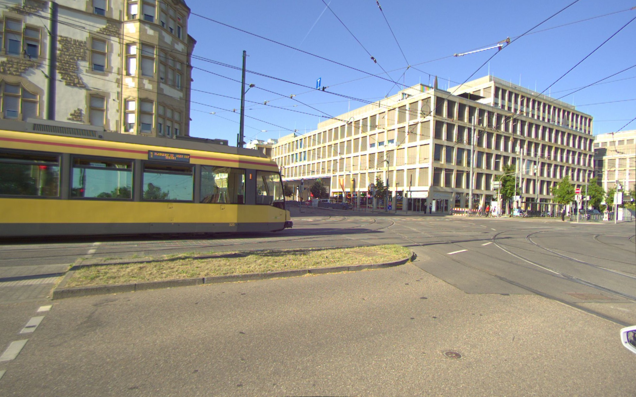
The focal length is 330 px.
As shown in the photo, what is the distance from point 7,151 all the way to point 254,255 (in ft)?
24.4

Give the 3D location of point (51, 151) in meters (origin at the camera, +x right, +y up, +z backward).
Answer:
(-7.58, 1.34, -9.20)

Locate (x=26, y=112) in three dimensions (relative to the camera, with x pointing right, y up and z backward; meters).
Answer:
(-17.94, 5.20, -19.92)

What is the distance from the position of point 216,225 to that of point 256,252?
4329 mm

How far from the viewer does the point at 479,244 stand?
11.9 metres

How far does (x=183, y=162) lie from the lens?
35.9 feet

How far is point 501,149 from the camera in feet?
206

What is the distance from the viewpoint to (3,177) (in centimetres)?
866

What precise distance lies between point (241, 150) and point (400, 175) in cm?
4988

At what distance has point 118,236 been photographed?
419 inches

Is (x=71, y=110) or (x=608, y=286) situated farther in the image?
(x=71, y=110)

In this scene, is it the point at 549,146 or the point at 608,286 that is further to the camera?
the point at 549,146

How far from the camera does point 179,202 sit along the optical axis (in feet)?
35.6

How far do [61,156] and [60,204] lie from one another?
9.25 feet

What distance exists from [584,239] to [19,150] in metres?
21.2

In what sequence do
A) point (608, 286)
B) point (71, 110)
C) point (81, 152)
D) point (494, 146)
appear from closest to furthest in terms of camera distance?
point (608, 286), point (81, 152), point (71, 110), point (494, 146)

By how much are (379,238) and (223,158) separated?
21.3 feet

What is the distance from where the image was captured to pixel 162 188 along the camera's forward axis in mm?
10622

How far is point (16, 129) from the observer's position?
29.1ft

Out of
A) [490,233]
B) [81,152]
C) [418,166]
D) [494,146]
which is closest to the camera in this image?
[81,152]

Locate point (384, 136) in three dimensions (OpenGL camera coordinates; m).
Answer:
(12.34, 11.85, -62.49)

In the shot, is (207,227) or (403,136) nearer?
(207,227)

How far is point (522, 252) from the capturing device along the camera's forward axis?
10.1 metres
